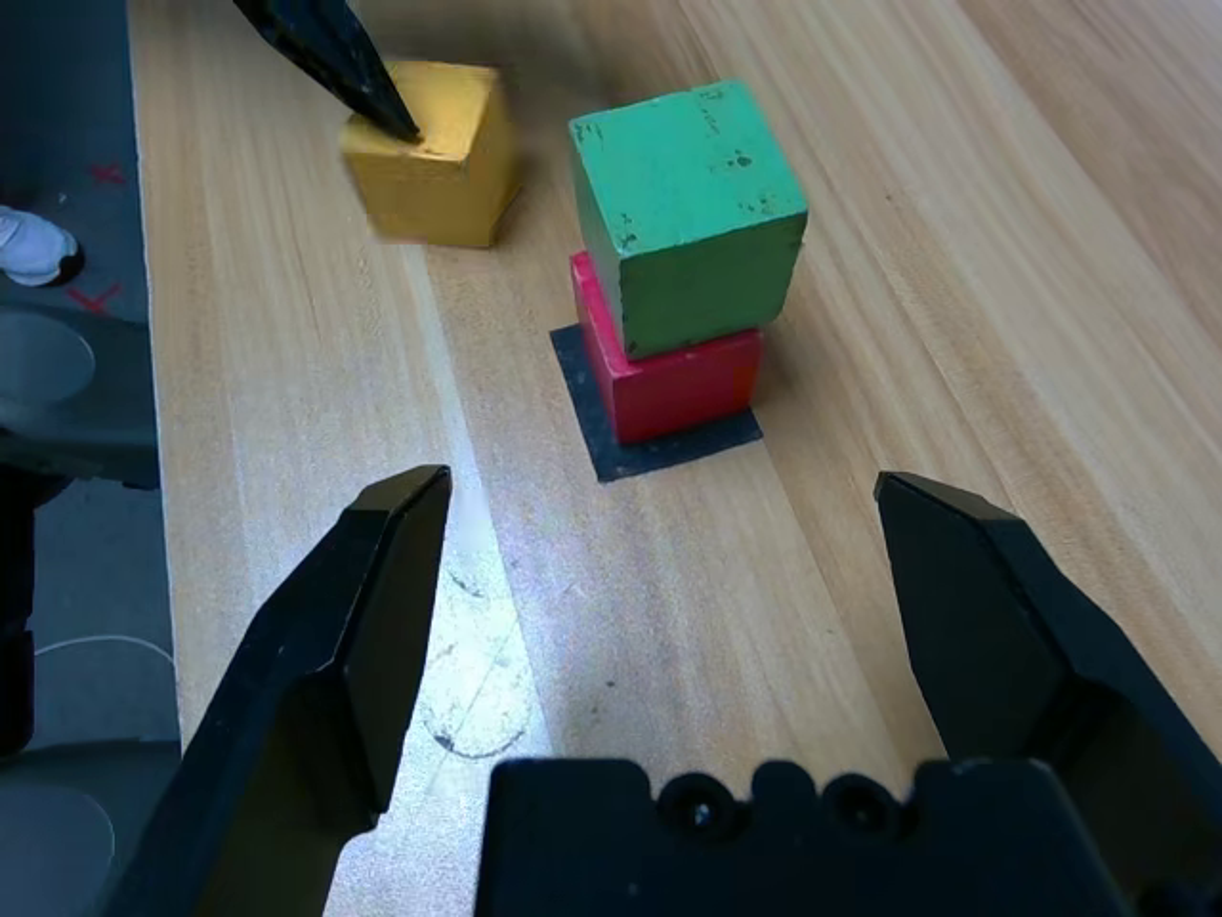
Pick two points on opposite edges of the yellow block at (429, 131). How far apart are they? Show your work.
Actual size ≈ 5.4 cm
Edges: (429, 63), (429, 241)
Size in the image = 241 − 63 = 178 px
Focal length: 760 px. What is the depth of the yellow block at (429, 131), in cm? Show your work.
Distance = focal length × actual size ÷ size in the image = 760 × 5.4 ÷ 178 = 23.1 cm
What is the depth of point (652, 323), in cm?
17.5
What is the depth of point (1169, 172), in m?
0.248
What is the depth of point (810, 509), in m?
0.210
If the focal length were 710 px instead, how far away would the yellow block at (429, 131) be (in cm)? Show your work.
Distance = focal length × actual size ÷ size in the image = 710 × 5.4 ÷ 178 = 21.5 cm
